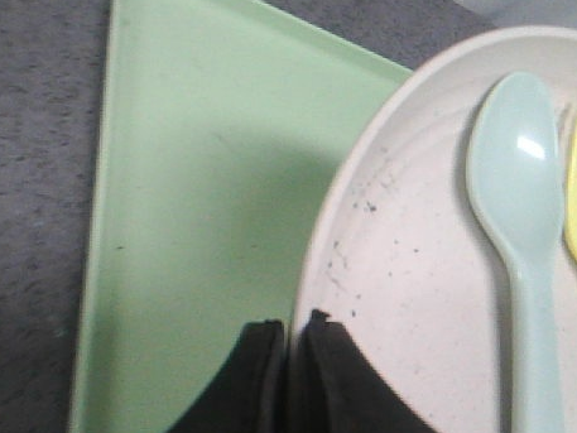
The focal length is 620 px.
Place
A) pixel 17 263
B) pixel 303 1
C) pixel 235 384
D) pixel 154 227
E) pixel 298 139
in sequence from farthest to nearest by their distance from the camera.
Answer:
pixel 303 1, pixel 298 139, pixel 154 227, pixel 17 263, pixel 235 384

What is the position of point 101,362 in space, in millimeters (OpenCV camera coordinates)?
(-68, 53, 225)

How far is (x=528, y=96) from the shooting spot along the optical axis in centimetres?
19.0

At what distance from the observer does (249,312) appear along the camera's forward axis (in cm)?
27.3

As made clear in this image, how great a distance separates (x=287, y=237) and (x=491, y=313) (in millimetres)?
140

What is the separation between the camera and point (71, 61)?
270 mm

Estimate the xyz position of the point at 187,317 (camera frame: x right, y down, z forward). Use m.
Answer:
(-0.041, 0.041, 0.254)

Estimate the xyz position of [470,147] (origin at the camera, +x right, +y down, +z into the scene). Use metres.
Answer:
(0.053, -0.020, 0.182)

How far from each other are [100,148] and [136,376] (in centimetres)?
9.0

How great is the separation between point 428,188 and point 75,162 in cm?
14.8

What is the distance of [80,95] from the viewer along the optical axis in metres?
0.266

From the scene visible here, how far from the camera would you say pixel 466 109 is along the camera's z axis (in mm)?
184

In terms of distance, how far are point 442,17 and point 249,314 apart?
336mm

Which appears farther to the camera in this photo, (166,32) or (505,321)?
(166,32)

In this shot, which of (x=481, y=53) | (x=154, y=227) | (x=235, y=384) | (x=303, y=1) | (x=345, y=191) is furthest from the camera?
(x=303, y=1)

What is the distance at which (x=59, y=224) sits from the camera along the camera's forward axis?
0.238 metres

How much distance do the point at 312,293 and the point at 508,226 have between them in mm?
81

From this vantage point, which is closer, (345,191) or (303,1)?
(345,191)

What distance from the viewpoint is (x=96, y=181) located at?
241mm

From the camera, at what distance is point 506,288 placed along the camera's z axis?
0.601 ft

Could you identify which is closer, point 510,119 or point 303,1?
point 510,119

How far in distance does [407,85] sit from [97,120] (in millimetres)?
156

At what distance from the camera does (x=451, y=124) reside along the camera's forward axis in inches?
7.13
